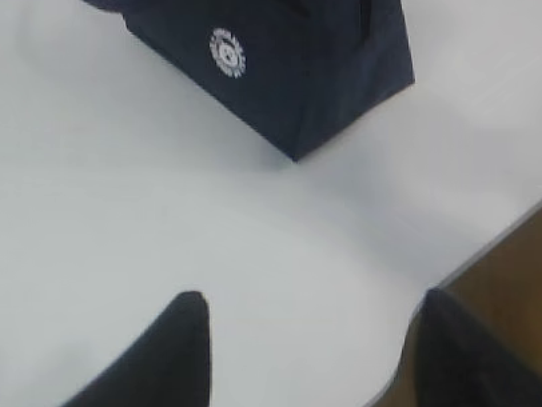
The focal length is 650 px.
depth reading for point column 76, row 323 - 41 cm
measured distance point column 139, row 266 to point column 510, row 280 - 85 cm
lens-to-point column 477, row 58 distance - 49 cm
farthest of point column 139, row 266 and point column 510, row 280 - point column 510, row 280
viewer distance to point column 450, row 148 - 45 cm
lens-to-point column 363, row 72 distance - 43 cm
